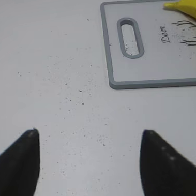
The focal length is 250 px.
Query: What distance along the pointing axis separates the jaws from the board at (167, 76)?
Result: About 11.3 in
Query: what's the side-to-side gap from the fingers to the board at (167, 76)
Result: Right 5.1 in
